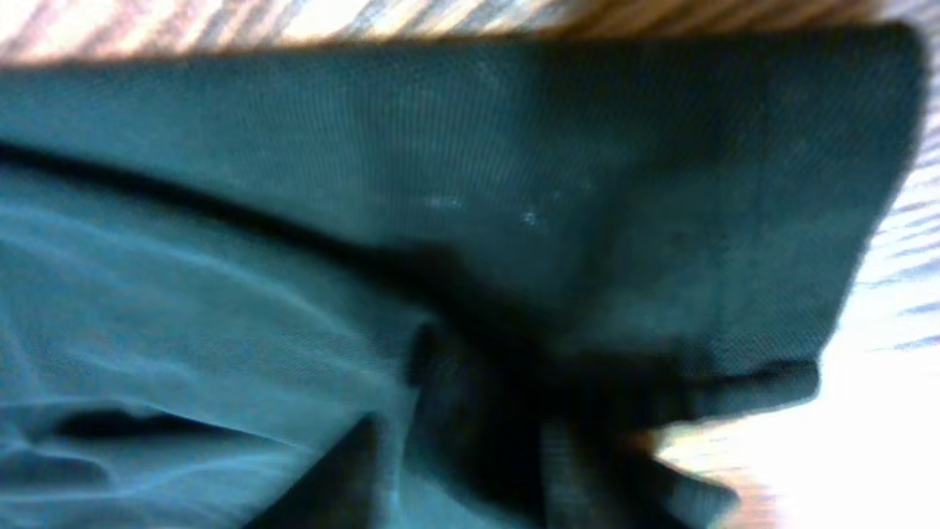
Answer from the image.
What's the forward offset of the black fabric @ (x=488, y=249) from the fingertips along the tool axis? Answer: Still 0.008 m.
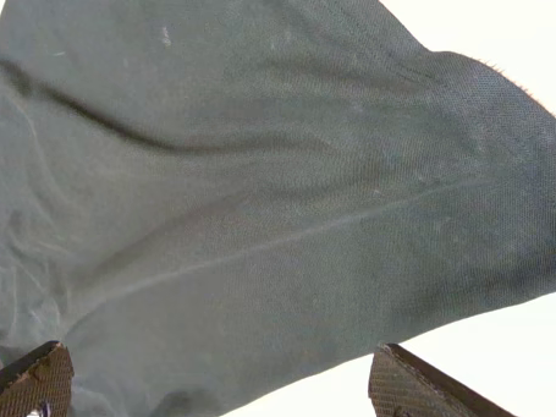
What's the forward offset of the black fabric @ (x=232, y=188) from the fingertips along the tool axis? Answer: Still 0.179 m.
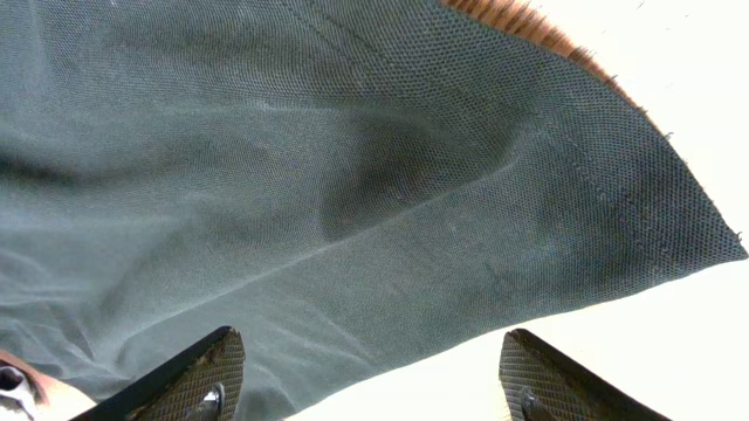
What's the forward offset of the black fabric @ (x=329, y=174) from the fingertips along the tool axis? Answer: Still 0.059 m.
